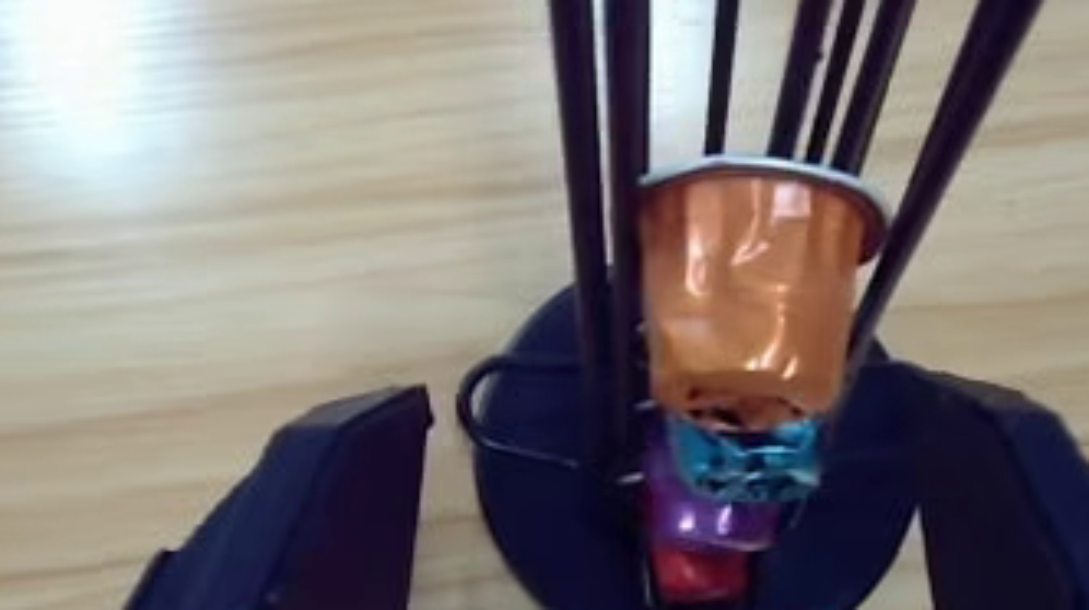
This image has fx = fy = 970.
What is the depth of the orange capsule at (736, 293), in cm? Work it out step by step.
Real size ~ 2.5 cm
Endpoints: (644, 293), (854, 293)
Size in the image = 854 - 644 = 210 px
Depth = focal length * real size / size in the image = 970 * 2.5 / 210 = 11.5 cm
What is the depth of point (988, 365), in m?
0.256
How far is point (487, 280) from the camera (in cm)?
26.2
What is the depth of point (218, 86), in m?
0.285
